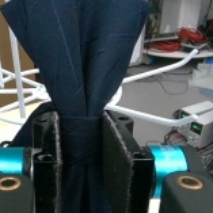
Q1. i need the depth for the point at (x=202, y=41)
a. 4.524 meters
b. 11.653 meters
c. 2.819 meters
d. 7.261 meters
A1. c

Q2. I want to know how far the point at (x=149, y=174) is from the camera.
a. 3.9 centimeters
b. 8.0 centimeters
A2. b

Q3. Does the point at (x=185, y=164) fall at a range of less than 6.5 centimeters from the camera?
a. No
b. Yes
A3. a

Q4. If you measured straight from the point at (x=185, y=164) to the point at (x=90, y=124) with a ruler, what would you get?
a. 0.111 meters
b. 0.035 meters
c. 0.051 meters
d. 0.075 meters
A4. b

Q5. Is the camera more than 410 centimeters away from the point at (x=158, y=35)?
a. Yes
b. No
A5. b

